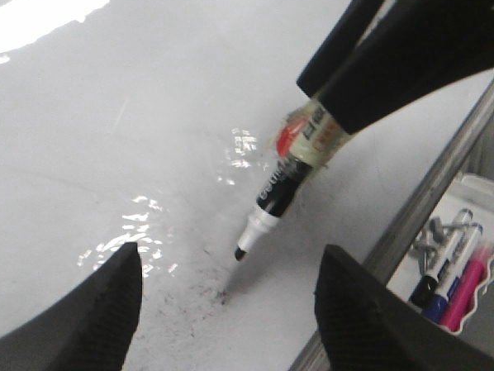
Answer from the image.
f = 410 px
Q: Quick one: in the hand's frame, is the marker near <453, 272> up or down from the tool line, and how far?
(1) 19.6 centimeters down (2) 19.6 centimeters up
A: (1)
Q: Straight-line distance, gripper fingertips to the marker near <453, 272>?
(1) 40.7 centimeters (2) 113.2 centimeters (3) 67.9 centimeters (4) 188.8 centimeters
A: (1)
